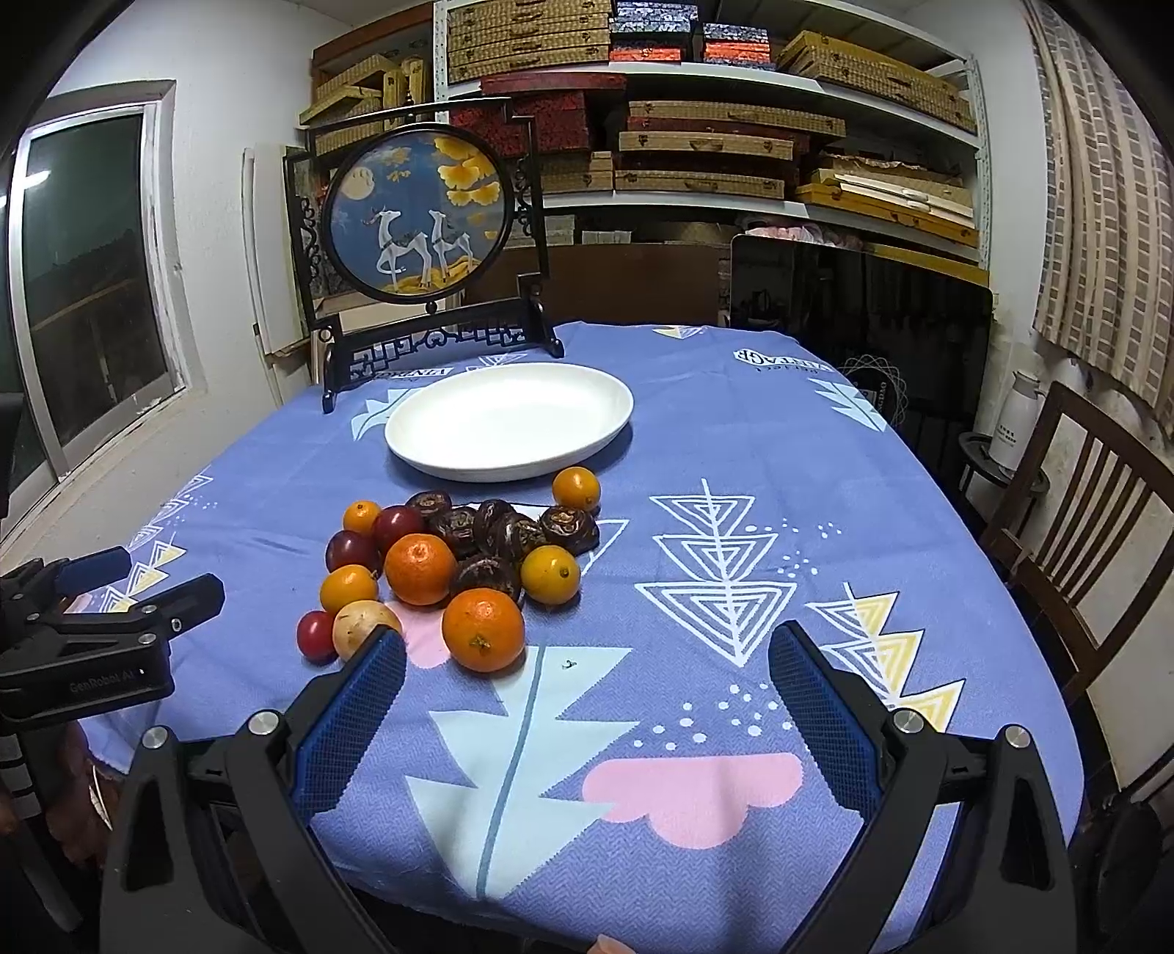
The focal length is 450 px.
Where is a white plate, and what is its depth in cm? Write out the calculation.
Position in the image: (507, 422)
Opposite edges: (385, 435), (632, 409)
Size in the image = sqrt((632 - 385)^2 + (435 - 409)^2) = 248 px
Real size ≈ 25.0 cm
Depth = focal length * real size / size in the image = 450 * 25.0 / 248 = 45.4 cm
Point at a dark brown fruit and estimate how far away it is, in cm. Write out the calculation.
Position in the image: (572, 528)
Opposite edges: (543, 513), (598, 543)
Size in the image = sqrt((598 - 543)^2 + (543 - 513)^2) = 63 px
Real size ≈ 4.4 cm
Depth = focal length * real size / size in the image = 450 * 4.4 / 63 = 31.4 cm
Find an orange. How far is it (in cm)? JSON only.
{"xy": [483, 627], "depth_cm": 21.6}
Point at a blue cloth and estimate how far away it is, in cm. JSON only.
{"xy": [633, 787], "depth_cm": 16.5}
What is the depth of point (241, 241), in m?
1.025
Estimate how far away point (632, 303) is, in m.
1.333
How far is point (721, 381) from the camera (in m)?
0.567
